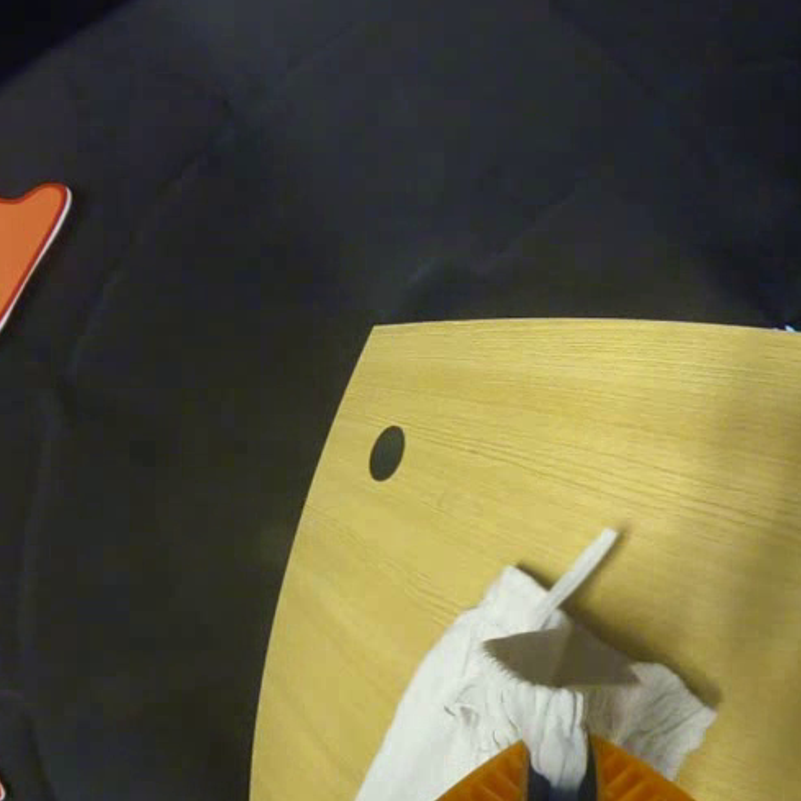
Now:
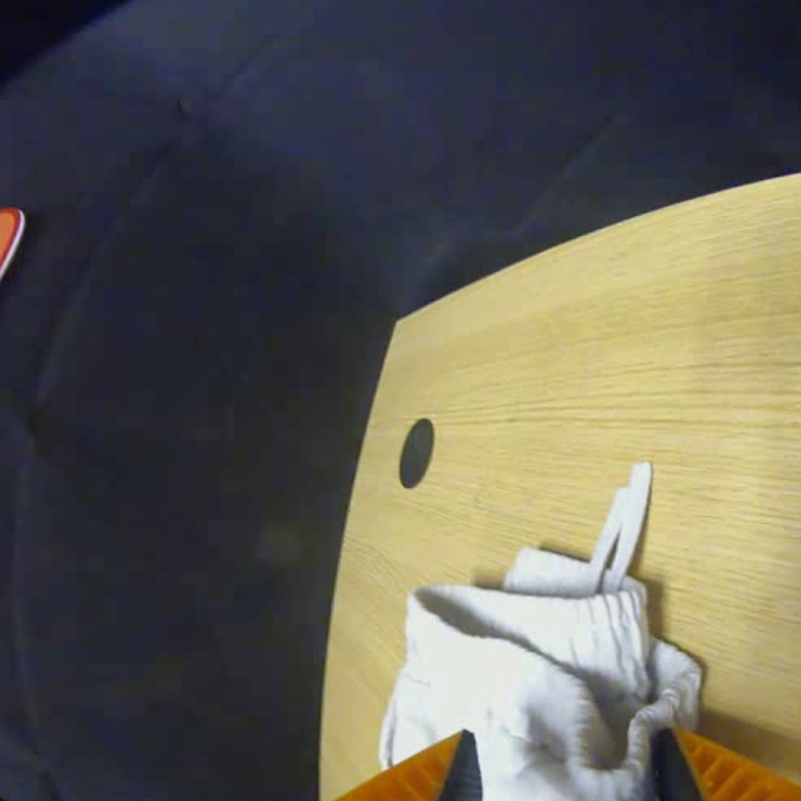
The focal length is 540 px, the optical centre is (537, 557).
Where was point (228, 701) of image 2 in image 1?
[199, 661]
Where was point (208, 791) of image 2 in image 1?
[167, 746]
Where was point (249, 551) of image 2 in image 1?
[241, 522]
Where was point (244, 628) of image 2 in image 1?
[225, 593]
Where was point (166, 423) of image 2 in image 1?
[183, 395]
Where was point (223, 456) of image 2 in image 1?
[231, 431]
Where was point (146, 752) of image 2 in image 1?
[116, 708]
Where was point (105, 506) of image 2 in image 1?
[113, 470]
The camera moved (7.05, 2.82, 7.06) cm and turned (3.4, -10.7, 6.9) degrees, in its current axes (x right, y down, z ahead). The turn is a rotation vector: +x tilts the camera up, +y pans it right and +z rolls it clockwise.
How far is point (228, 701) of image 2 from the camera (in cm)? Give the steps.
Same point in image 1: (199, 661)
Lens distortion: too large to triangulate
Depth by eye ≈ 48.1 cm
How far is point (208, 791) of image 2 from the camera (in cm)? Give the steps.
Same point in image 1: (167, 746)
Lens distortion: too large to triangulate
Depth by eye ≈ 48.7 cm
